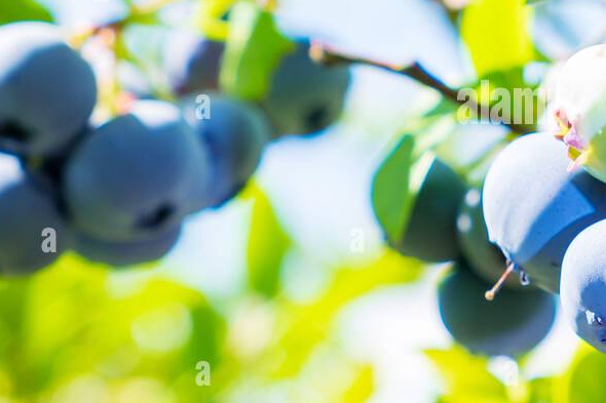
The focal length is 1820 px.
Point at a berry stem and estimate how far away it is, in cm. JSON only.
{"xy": [414, 75], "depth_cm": 18.8}
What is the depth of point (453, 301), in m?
0.20
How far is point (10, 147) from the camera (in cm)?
21.9
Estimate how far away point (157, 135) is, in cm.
21.6
